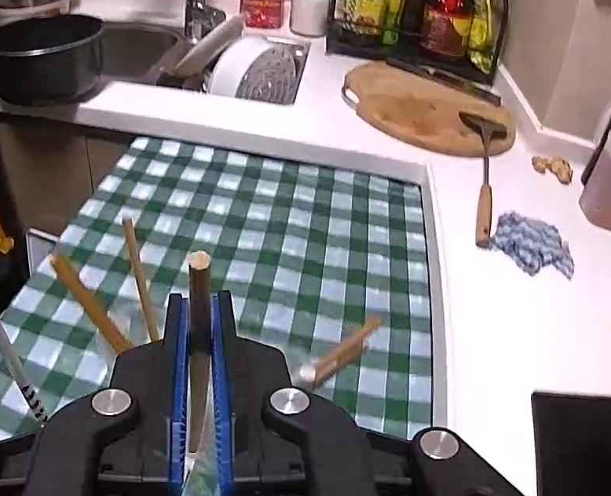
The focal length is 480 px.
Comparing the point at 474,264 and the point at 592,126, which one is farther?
the point at 592,126

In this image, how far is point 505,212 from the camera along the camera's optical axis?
2.211 feet

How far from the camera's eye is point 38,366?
1.433ft

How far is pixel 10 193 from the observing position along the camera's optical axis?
34.93 inches

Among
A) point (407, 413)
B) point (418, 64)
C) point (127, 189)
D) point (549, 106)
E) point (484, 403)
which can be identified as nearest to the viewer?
point (484, 403)

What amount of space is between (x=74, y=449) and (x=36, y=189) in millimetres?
978

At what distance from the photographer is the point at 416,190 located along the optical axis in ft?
2.504

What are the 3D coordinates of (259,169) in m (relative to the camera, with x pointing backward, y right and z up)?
(-0.748, -0.071, 0.123)

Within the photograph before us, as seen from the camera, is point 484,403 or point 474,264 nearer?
point 484,403

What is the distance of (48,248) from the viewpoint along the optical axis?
95.1cm

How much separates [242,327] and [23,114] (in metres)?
0.593

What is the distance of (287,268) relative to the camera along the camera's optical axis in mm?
601

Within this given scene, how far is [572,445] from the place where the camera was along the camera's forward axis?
40.2cm

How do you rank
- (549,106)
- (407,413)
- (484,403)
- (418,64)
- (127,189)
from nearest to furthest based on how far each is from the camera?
(484,403), (407,413), (127,189), (549,106), (418,64)

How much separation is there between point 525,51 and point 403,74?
0.272 m

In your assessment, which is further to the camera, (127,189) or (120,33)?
(120,33)

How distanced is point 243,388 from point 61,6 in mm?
1311

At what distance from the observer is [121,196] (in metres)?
0.651

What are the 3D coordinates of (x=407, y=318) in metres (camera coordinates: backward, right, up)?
(-0.575, 0.125, -0.086)

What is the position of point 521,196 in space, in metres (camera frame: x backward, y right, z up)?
(-0.714, 0.349, 0.071)

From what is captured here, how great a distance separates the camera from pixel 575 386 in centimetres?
46.2

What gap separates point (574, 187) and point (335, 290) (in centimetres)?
50.5

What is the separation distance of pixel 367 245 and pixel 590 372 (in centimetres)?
34.6
